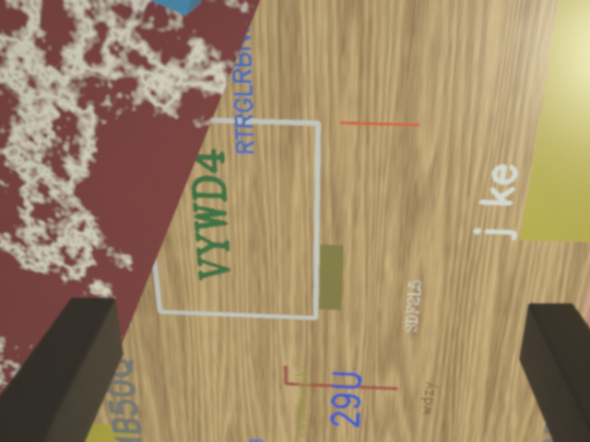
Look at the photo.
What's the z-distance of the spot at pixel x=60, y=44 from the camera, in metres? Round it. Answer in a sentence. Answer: Relative to the camera, the spot at pixel x=60, y=44 sits at a depth of 0.37 m.
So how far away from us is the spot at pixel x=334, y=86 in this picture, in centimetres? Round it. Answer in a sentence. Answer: Relative to the camera, the spot at pixel x=334, y=86 sits at a depth of 37 cm.
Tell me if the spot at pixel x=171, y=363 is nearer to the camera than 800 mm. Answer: Yes.
